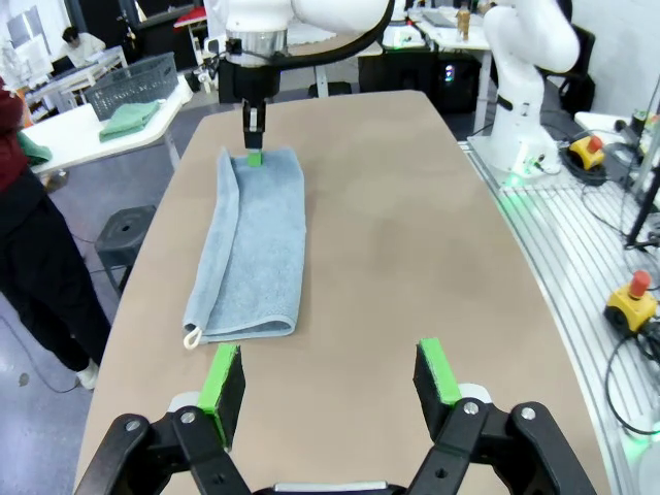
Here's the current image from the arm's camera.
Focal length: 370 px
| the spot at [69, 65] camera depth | 3.06 m |
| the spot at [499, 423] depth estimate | 0.10 m |
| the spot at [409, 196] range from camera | 0.61 m |
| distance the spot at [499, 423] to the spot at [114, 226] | 1.65 m |
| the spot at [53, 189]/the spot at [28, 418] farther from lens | the spot at [53, 189] |
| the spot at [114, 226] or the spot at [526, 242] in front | the spot at [526, 242] |
